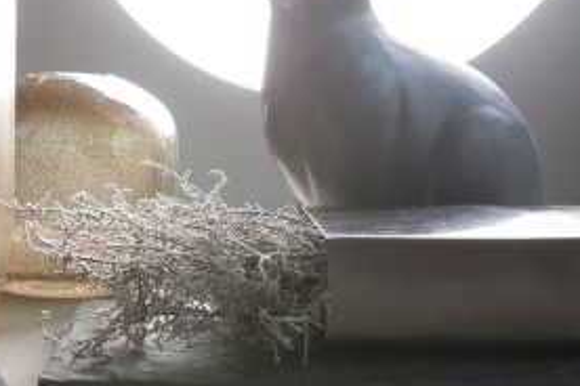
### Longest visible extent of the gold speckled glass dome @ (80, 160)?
About 152 mm.

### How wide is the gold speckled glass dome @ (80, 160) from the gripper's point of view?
About 100 mm.

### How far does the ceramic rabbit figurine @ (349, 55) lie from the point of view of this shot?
About 836 mm.

